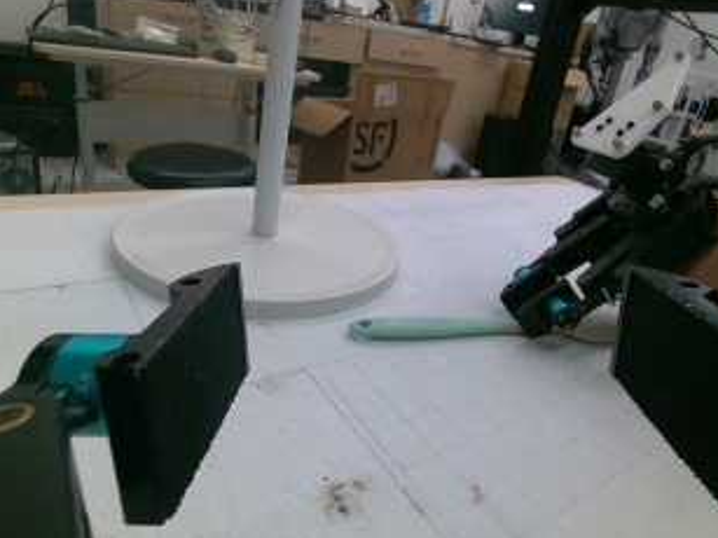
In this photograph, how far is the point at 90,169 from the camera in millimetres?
1856

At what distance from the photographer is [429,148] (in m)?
2.116

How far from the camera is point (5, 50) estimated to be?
2.317 metres

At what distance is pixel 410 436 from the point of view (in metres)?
0.231

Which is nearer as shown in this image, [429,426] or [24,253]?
[429,426]

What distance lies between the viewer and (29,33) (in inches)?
53.89

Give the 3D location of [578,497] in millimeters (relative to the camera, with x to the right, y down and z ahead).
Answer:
(94, 97, 211)

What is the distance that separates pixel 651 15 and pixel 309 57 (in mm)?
2241

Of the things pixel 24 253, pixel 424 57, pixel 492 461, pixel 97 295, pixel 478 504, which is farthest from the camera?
pixel 424 57

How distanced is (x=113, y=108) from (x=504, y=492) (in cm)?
195.6

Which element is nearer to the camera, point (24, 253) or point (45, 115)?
point (24, 253)

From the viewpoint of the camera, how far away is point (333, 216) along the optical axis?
0.445 meters

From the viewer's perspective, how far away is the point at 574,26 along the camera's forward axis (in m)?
1.380

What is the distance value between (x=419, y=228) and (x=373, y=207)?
6.2 centimetres

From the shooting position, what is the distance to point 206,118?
198.9 centimetres

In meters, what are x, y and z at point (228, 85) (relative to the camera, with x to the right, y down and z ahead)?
(-0.541, -0.762, 2.125)

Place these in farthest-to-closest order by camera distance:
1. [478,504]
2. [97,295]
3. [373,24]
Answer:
[373,24]
[97,295]
[478,504]

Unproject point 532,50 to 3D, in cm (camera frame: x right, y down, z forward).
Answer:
(124.9, -157.7, 359.0)

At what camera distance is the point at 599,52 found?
10.955 ft

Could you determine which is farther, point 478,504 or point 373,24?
point 373,24

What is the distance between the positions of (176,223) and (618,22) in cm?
363.1

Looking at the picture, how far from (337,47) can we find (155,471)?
2998mm

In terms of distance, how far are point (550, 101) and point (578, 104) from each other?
9.102 ft
